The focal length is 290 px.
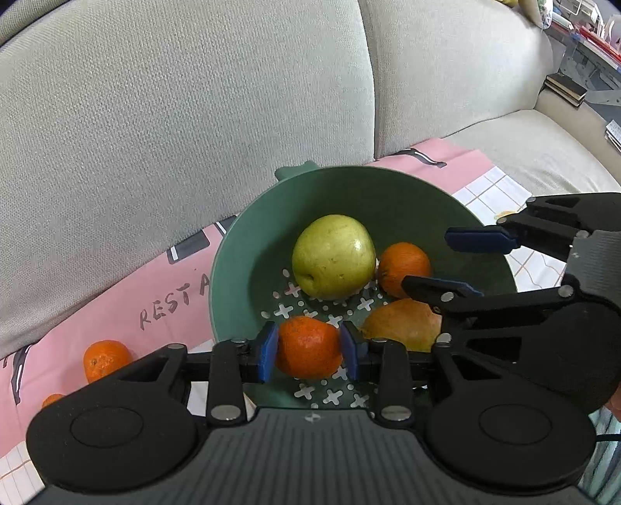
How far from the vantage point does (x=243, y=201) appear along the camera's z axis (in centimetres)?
30.3

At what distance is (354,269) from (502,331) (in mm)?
120

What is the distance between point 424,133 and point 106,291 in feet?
1.610

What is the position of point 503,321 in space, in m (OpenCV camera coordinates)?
(0.082, 0.028, 0.104)

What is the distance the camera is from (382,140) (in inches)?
15.04

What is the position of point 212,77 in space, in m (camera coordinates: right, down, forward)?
(-0.093, -0.164, 0.215)

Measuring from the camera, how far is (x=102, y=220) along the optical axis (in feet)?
0.717

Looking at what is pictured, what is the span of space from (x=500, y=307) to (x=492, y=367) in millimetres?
41

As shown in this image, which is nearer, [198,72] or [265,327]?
[265,327]

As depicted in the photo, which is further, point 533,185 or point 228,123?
point 533,185

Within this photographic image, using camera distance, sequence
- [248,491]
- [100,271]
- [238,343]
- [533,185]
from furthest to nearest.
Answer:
[533,185] → [100,271] → [238,343] → [248,491]

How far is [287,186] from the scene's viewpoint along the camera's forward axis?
0.207m

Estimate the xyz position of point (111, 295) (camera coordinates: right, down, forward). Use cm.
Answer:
(-20.5, 3.8, 23.9)

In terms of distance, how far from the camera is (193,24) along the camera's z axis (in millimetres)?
179

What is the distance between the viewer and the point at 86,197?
19.9 centimetres

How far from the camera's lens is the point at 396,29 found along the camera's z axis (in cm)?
28.5

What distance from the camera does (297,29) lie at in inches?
9.10

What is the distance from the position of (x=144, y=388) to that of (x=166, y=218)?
0.234 meters

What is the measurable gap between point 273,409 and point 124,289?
0.253m

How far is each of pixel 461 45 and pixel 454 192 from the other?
0.299 metres

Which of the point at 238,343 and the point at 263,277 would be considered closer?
the point at 238,343

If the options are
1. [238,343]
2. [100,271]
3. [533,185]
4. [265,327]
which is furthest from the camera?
[533,185]

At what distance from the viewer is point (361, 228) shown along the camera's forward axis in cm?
21.6
